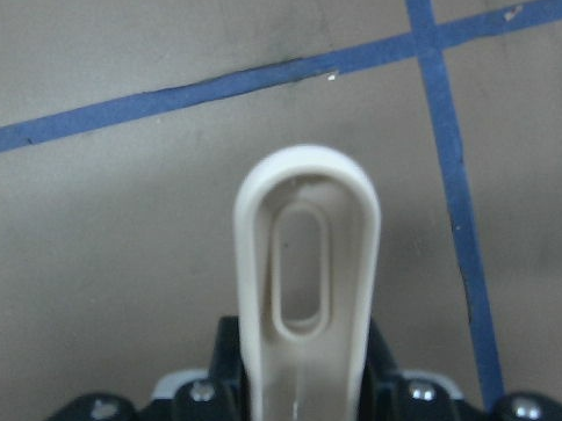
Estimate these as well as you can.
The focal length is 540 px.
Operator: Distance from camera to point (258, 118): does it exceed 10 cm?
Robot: yes
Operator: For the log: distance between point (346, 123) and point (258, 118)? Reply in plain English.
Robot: It comes to 3.6 cm.
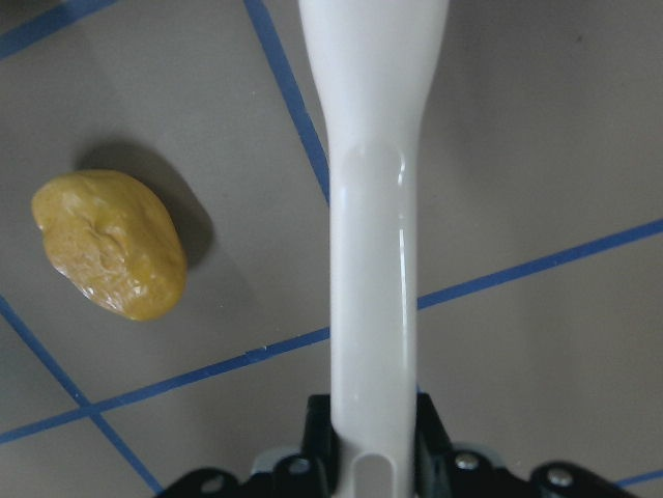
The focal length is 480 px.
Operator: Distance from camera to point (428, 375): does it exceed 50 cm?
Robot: no
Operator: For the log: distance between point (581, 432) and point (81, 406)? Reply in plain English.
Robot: It comes to 39.4 cm.
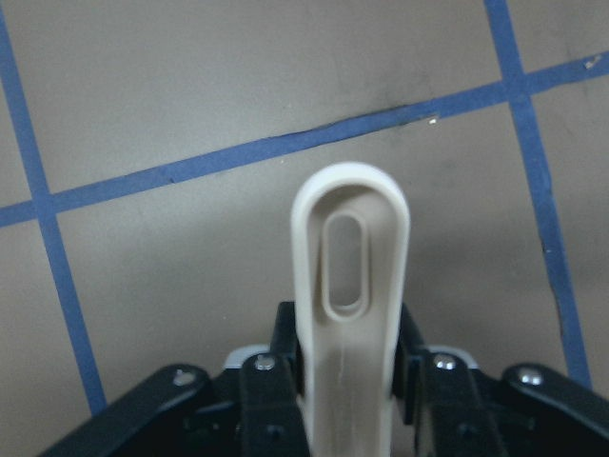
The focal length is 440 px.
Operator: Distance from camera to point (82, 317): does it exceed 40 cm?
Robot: no
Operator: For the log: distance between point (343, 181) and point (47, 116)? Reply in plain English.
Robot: It comes to 17.4 cm.
